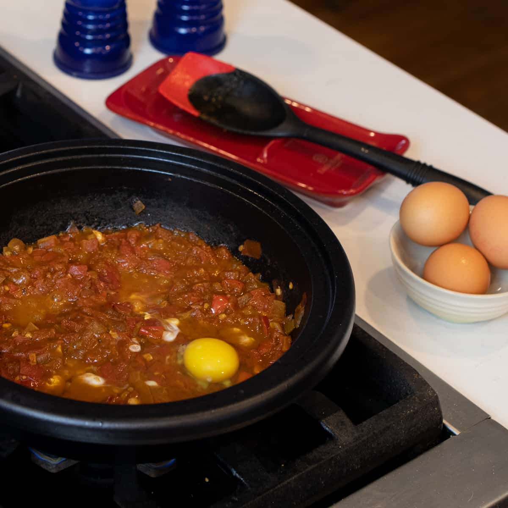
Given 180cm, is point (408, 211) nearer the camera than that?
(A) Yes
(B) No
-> A
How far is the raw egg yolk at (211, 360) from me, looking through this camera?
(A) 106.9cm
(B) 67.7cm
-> B
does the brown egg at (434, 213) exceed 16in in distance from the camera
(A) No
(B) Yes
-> B
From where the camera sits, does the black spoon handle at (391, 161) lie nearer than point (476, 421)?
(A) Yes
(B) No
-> B
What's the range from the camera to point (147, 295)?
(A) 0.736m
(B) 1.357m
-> A
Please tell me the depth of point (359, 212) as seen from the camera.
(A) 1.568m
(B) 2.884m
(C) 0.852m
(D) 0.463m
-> C
